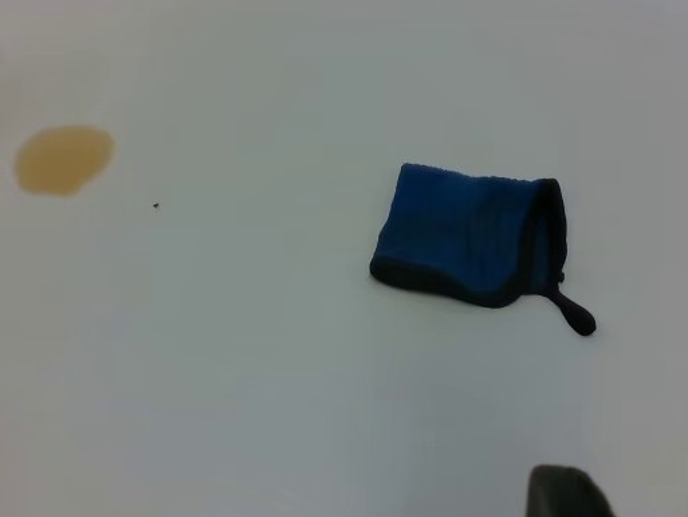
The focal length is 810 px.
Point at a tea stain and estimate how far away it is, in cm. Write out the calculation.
Position in the image: (63, 157)
Edge pixels: (16, 160), (109, 160)
Size in the image = 109 - 16 = 93 px
True size ~ 6.9 cm
Depth = focal length * true size / size in the image = 810 * 6.9 / 93 = 60.1 cm
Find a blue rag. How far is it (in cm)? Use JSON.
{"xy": [475, 239], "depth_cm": 57.2}
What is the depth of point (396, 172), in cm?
61.6
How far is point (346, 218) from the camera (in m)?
0.59
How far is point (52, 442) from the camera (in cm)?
50.1
